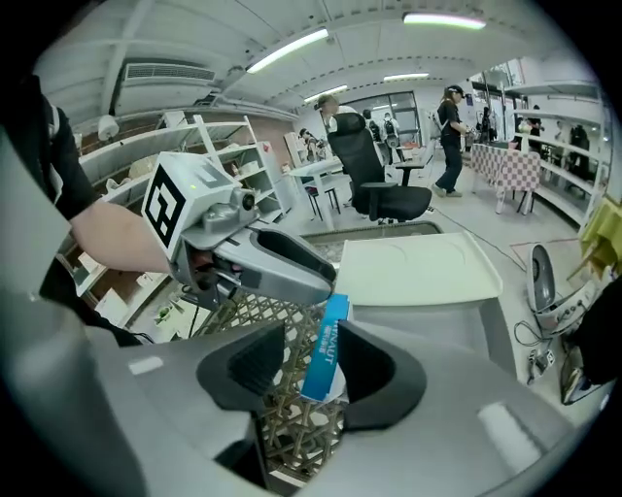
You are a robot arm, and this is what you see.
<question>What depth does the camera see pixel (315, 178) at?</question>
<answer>1.45m</answer>
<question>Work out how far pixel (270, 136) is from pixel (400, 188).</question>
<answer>4.06m</answer>
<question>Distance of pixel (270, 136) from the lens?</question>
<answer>3.49m</answer>
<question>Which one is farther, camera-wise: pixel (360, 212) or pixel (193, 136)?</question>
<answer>pixel (193, 136)</answer>
